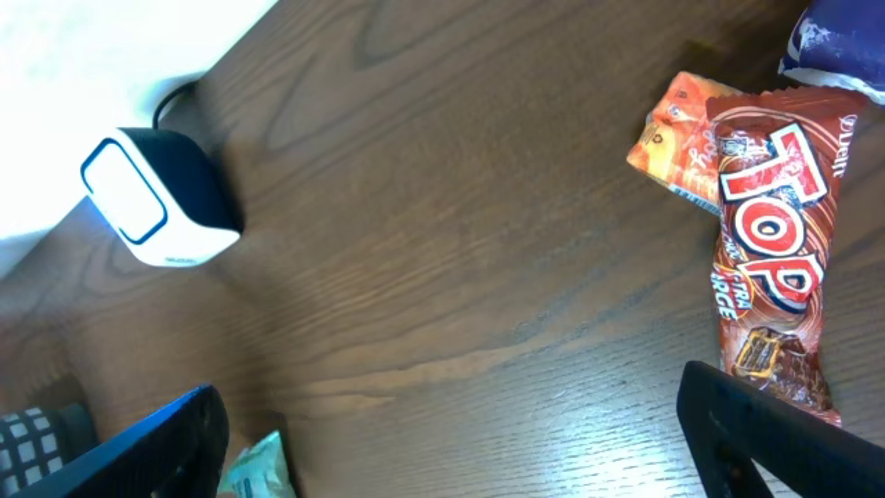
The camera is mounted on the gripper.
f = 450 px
- Distance between end-effector fingertips and the packet at x=784, y=130? Report lengths in cm. Tell me briefly.
- From the fingertips, the distance to the packet at x=784, y=130 comes to 18.8 cm.
